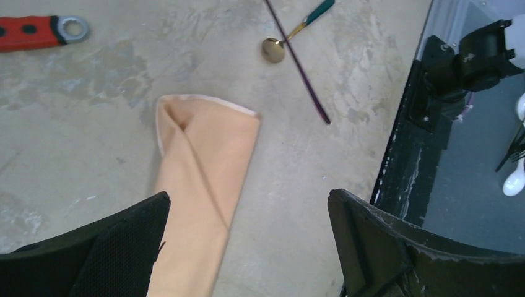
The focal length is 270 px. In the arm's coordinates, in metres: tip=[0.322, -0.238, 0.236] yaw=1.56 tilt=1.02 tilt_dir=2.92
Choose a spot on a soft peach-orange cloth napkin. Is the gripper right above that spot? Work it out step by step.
Soft peach-orange cloth napkin: pixel (207, 127)
Where the gripper would land: (209, 194)
Error right in the image ≈ -0.007 m
Error up in the image ≈ 0.082 m
Image right, in the arm's axes = (cos(yaw), sin(yaw)) = (cos(1.56), sin(1.56)) = (0.011, 1.000)
Image up, in the arm's axes = (-sin(yaw), cos(yaw)) = (-1.000, 0.011)
Move = error right · image right + error up · image up = -0.007 · (0.011, 1.000) + 0.082 · (-1.000, 0.011) = (-0.082, -0.006) m
New position = tip + move = (0.322, -0.238) + (-0.082, -0.006) = (0.240, -0.244) m
Distance to move = √((-0.082)² + (-0.006)²) = 0.082 m
Lined up (within 0.02 m)? 0.082 ≥ 0.02, so no
